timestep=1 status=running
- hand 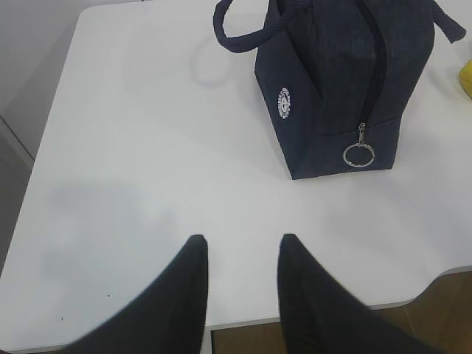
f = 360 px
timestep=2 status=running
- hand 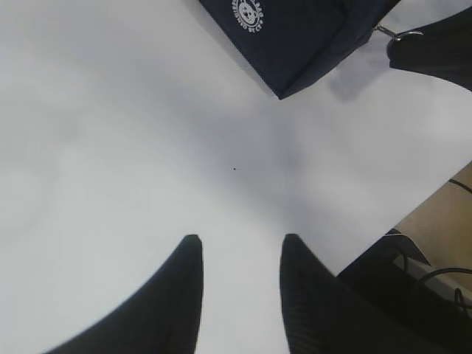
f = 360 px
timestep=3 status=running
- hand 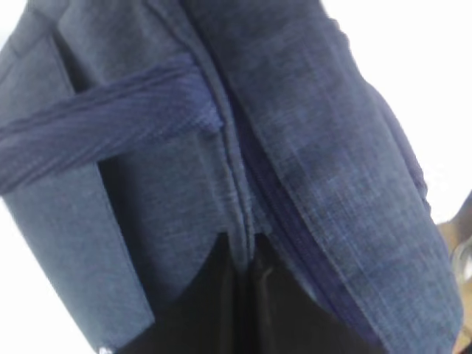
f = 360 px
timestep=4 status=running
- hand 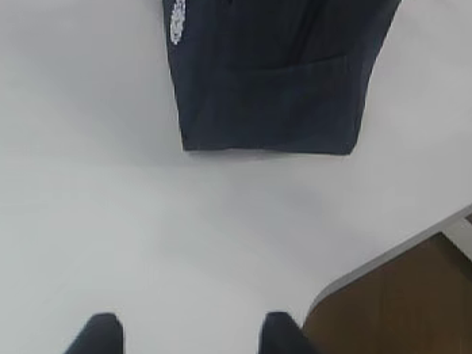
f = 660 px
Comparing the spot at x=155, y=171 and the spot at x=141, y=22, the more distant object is the spot at x=141, y=22.
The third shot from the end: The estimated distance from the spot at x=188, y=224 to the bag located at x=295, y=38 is 183 millimetres.
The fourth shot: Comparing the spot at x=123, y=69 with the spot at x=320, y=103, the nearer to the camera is the spot at x=320, y=103.
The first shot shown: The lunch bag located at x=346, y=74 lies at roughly 314 millimetres from the camera.
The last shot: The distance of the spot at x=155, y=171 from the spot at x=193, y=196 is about 33 millimetres.
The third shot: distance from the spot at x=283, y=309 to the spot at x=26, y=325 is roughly 237 millimetres
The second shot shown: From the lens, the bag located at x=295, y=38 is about 269 millimetres away.
